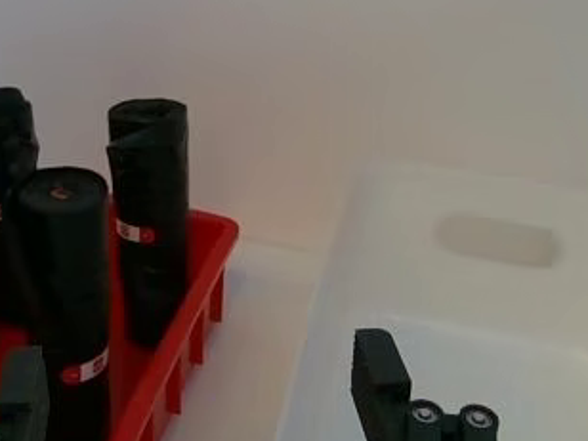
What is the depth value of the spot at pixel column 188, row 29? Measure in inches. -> 21.6 inches
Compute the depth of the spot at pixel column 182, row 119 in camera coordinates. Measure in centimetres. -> 42.4 centimetres
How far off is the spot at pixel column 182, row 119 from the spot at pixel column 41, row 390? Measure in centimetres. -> 28.5 centimetres
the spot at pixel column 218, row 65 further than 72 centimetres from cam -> no
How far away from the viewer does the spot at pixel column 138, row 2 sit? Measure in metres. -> 0.545 metres
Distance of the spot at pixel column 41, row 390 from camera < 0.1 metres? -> no
